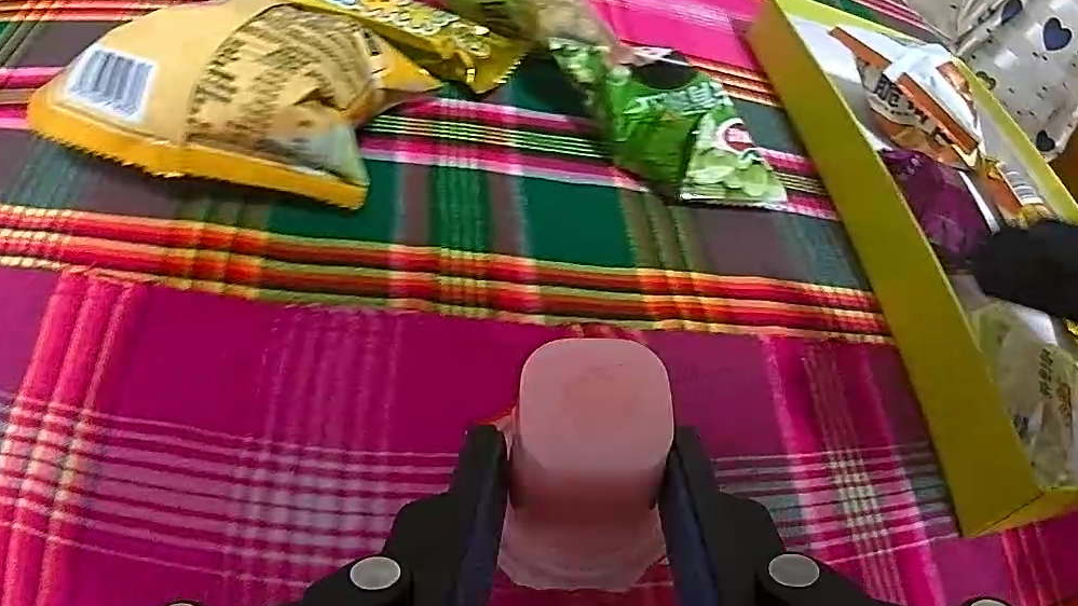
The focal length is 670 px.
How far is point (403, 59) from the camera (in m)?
0.201
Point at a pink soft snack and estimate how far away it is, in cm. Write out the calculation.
Location: (594, 418)
Edge pixels: (510, 465), (665, 465)
Size in pixels = 665 - 510 = 155 px
Real size ~ 2.4 cm
Depth = focal length * real size / size in pixels = 670 * 2.4 / 155 = 10.4 cm
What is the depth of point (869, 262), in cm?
22.7
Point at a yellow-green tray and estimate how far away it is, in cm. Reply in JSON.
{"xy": [883, 224], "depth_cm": 21.9}
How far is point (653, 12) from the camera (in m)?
0.329
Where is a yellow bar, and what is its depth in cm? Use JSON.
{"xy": [408, 25], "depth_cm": 22.6}
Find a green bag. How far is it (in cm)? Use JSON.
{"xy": [688, 138], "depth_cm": 21.2}
